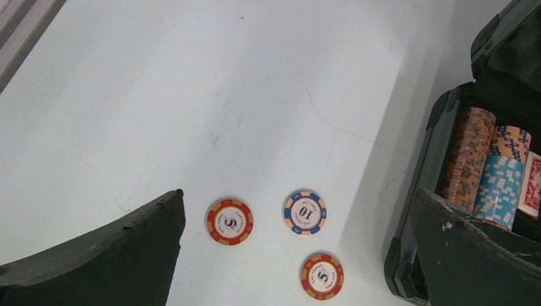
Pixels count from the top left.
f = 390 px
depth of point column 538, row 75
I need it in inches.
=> ~14.0 inches.
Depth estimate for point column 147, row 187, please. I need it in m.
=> ~0.342 metres.
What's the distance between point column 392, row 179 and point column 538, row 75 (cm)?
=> ~17.2 centimetres.
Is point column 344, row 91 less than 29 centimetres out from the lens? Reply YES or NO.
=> NO.
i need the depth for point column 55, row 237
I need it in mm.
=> ~322 millimetres.
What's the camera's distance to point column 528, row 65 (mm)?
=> ~349 millimetres.
